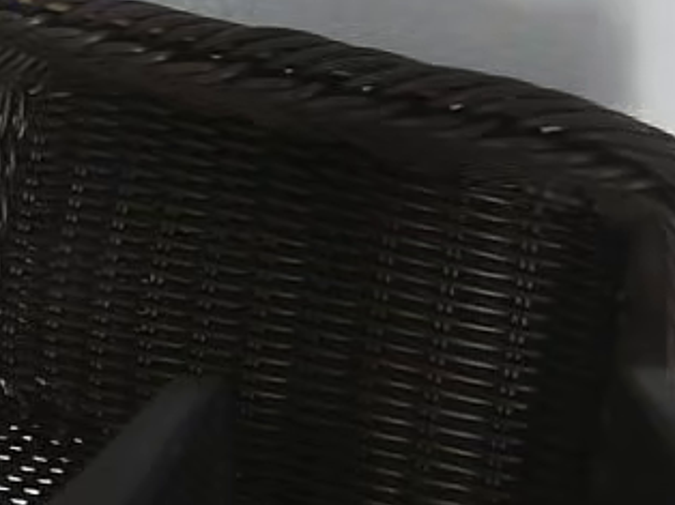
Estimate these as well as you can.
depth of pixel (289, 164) around 358 millimeters
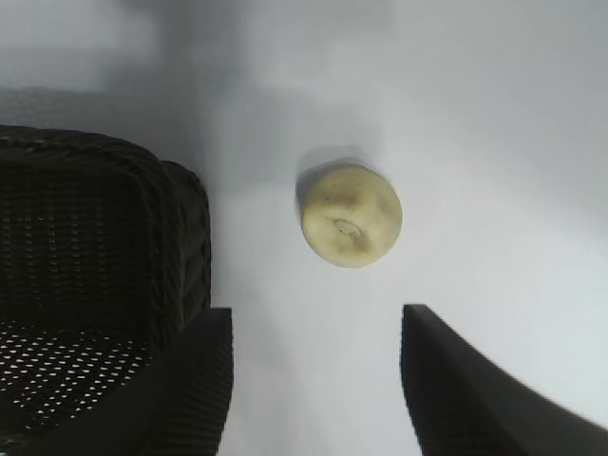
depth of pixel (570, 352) around 303 millimeters
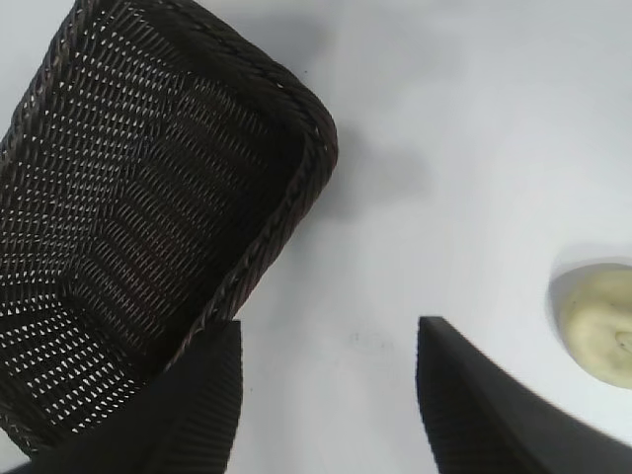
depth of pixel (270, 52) around 364 millimeters
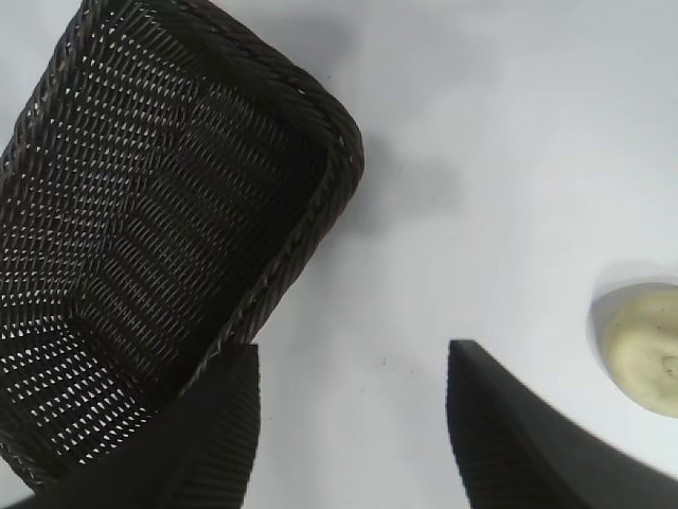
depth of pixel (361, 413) around 341 millimeters
